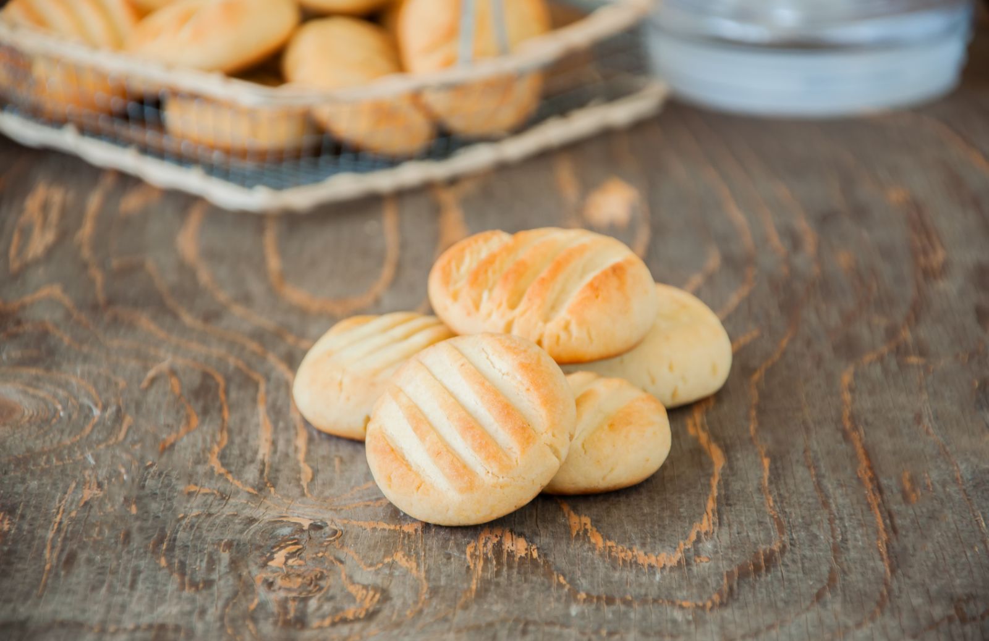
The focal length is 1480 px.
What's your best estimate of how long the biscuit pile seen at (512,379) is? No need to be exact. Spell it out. Eleven centimetres.
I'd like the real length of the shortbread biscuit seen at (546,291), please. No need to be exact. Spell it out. Six centimetres.
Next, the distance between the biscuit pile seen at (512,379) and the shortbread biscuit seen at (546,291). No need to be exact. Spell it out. Three centimetres.
